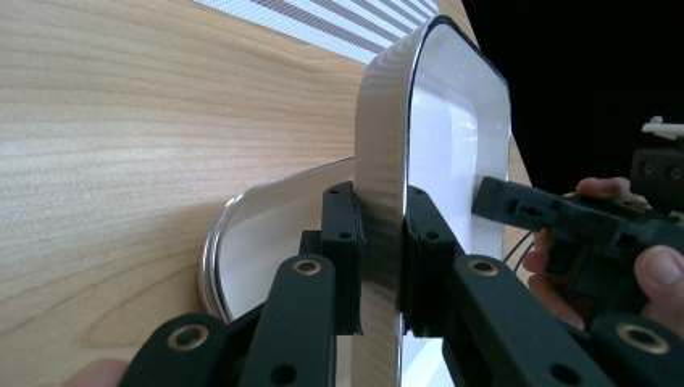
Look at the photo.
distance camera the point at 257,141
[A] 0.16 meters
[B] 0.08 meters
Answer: A
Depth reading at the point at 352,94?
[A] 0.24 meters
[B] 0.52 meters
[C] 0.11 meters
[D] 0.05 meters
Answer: A
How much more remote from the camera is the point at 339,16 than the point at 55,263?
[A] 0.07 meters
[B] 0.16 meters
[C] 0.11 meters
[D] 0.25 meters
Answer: B
